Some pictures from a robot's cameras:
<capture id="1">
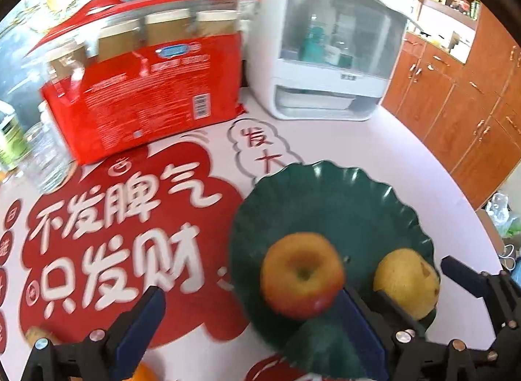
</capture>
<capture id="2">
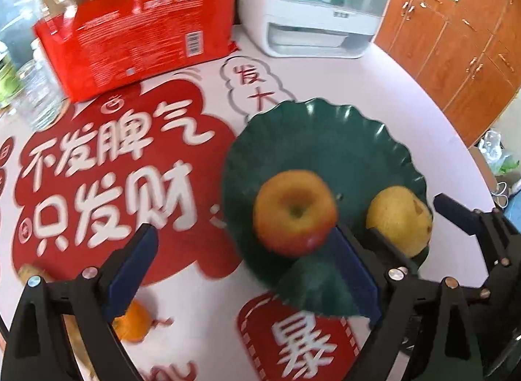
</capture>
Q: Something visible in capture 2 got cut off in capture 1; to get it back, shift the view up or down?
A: down
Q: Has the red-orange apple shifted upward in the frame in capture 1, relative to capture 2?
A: no
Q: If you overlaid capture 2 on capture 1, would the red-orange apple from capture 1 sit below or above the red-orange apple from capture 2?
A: below
